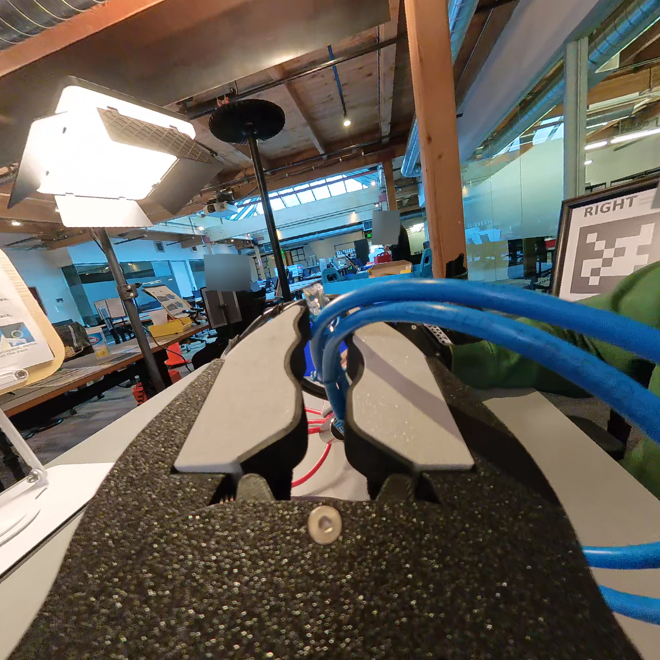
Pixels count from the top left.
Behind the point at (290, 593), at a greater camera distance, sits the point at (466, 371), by 37.6 cm.
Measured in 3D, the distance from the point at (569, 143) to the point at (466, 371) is 317.2 cm.
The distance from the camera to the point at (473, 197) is 476.3 cm.
